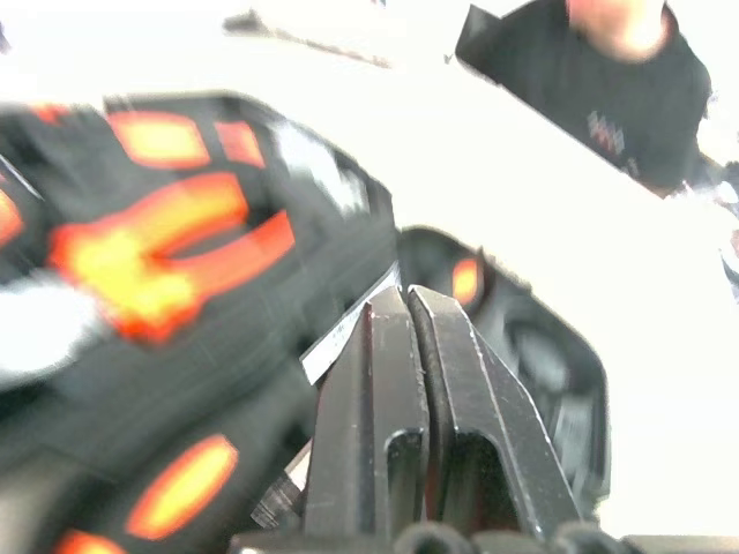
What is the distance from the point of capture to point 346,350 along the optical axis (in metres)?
0.073

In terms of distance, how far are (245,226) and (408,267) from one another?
0.085m

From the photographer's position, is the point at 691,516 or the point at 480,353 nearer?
the point at 480,353

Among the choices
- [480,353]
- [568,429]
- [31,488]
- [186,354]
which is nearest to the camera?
[480,353]

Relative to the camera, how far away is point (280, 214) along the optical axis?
0.709 ft

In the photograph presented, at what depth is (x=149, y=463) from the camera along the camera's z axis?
0.118 meters

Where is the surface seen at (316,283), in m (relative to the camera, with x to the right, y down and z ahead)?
(-0.021, 0.002, 0.191)

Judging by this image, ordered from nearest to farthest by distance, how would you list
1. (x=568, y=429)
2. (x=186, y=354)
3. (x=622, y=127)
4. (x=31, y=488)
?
(x=31, y=488) < (x=186, y=354) < (x=568, y=429) < (x=622, y=127)

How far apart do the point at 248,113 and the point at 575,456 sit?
0.248 metres

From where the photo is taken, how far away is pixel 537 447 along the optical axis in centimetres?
5.9

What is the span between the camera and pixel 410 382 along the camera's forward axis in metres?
0.064

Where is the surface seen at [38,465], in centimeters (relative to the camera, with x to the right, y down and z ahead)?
(-8.0, 4.5, 10.9)

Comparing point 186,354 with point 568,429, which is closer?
point 186,354

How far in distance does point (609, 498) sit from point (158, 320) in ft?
0.677

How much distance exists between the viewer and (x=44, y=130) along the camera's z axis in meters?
0.183

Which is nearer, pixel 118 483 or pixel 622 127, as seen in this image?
pixel 118 483

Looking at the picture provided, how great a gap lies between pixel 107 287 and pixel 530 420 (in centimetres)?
13.7

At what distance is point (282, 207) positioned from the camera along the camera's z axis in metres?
0.221

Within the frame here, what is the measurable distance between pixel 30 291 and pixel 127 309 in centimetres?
2.7

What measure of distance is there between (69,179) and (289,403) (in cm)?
12.3

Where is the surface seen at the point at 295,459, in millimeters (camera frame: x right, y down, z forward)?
(-22, 56, 139)

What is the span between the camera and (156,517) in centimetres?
11.1

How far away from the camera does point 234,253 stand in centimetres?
18.6
